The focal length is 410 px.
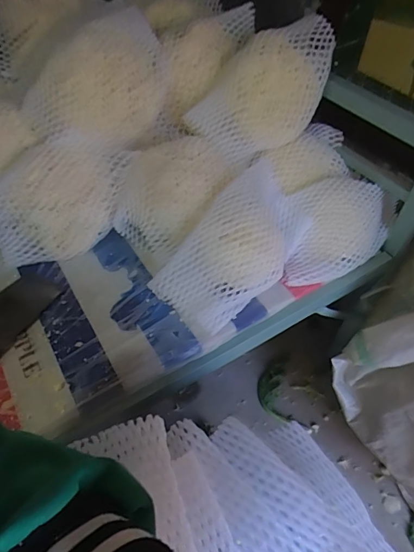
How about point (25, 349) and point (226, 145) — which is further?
point (226, 145)

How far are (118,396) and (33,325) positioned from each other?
16.8cm

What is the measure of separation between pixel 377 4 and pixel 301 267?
0.949 metres

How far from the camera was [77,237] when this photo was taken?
2.092 feet

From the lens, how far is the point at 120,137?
24.83 inches

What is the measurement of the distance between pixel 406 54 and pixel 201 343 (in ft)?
3.017

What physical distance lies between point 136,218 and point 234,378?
51.8 cm

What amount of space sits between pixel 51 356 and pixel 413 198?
1.936 feet

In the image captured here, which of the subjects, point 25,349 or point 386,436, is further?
point 386,436

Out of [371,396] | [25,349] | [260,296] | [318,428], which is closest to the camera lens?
[25,349]

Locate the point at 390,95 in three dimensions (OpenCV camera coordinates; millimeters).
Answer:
(497, -488, 1109)

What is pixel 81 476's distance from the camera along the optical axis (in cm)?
23.2

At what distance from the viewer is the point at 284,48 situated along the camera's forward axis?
64.3 cm

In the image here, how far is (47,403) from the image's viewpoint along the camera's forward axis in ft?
1.673

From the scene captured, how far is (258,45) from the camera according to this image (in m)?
0.645

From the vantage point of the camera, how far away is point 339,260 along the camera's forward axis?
65.7 centimetres

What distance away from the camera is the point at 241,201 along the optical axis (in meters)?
0.605

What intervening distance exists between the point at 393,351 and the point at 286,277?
0.194 meters

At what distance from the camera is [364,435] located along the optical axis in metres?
0.711

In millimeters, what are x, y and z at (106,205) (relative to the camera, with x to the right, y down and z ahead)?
(-159, -111, 648)

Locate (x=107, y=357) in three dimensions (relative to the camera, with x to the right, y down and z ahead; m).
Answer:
(-0.133, 0.110, 0.550)

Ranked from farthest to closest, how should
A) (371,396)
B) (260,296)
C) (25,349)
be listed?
1. (371,396)
2. (260,296)
3. (25,349)
